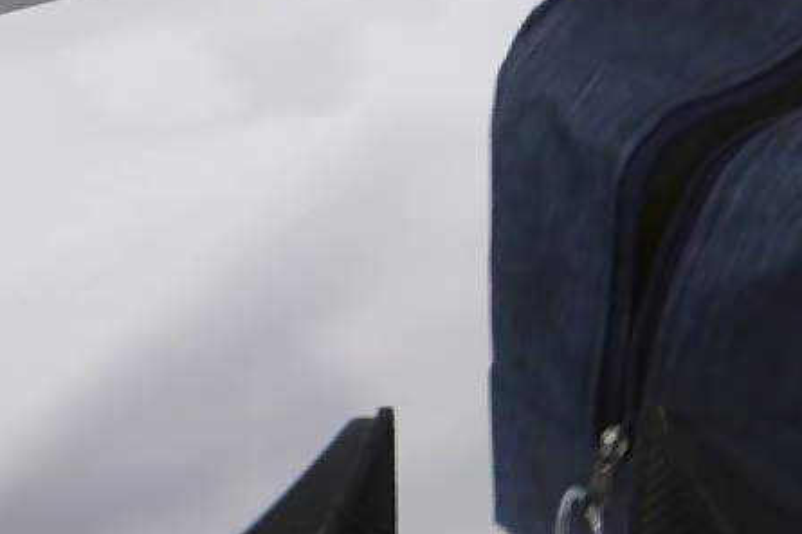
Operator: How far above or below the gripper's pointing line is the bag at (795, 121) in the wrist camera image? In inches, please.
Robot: 1.1 inches up.
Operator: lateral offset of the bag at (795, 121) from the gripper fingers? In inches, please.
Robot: 2.4 inches right.
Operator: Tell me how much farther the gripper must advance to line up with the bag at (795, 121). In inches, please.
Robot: 3.3 inches.
